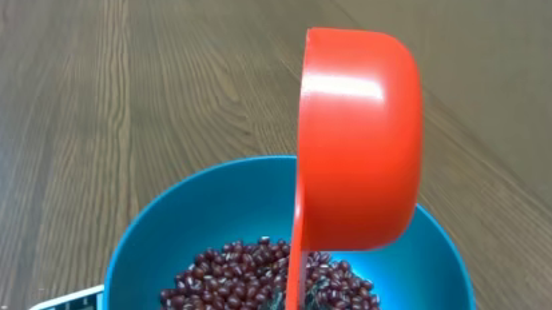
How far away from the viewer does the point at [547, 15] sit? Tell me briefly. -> 380 mm from the camera.
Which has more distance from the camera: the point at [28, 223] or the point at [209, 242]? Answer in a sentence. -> The point at [28, 223] lies farther out.
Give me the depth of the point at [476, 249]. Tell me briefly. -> Close to 352 mm.
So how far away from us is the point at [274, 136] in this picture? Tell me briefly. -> 465 mm or so.
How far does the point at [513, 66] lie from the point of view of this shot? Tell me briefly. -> Approximately 425 mm.
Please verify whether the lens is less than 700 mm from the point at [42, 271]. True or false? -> True.
